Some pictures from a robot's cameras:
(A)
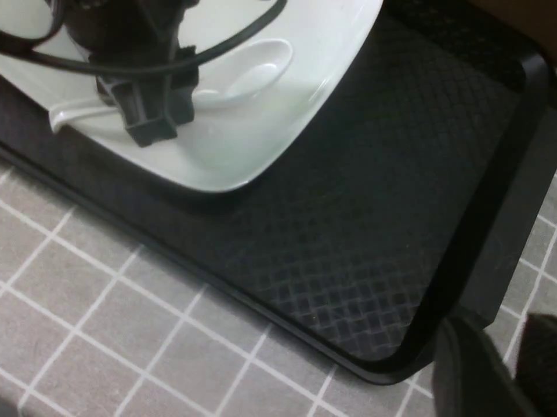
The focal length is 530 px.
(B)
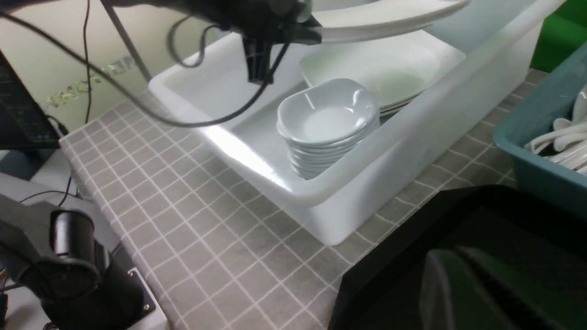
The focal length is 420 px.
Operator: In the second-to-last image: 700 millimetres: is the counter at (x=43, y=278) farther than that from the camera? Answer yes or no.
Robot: no
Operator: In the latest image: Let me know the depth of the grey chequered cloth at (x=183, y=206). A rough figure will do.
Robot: 647 millimetres
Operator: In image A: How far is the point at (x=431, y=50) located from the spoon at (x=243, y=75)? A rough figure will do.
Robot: 160 millimetres
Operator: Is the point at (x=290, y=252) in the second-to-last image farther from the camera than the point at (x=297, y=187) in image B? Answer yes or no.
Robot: no
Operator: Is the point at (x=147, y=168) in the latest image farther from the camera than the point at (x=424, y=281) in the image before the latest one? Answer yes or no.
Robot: yes
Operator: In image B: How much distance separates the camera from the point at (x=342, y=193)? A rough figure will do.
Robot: 464 millimetres
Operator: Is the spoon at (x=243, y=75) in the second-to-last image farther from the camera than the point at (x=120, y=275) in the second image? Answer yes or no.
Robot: no
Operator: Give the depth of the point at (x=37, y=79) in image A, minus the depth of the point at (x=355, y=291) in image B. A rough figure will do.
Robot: -92 millimetres
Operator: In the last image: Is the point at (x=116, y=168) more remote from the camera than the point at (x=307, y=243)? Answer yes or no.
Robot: yes
